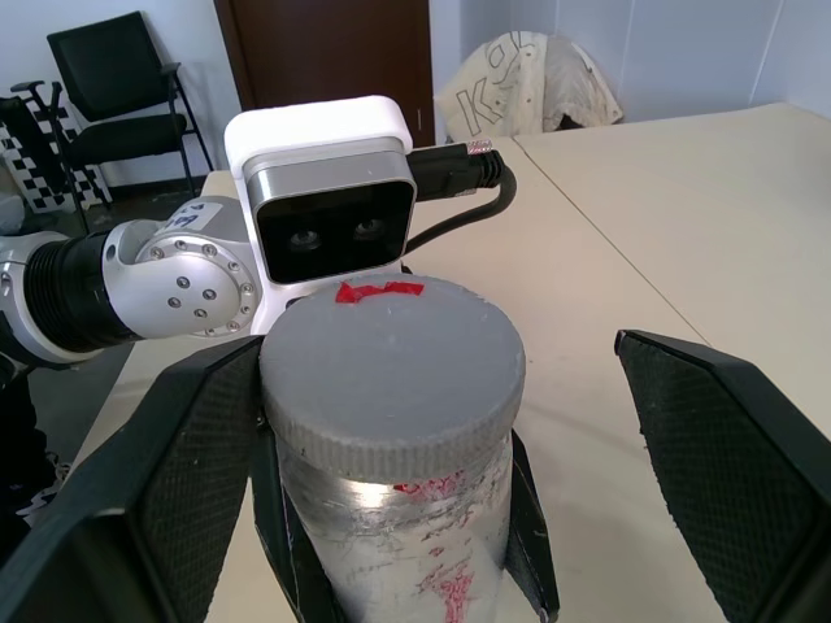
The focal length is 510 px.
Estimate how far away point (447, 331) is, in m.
0.090
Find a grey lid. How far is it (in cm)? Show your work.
Position in the image: (391, 388)
Edge pixels: (262, 378), (523, 378)
Span in the image = 523 - 262 = 261 px
True span ~ 4.3 cm
Distance = focal length * true span / span in the image = 510 * 4.3 / 261 = 8.4 cm
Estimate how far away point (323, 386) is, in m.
0.082
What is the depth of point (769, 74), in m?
0.724
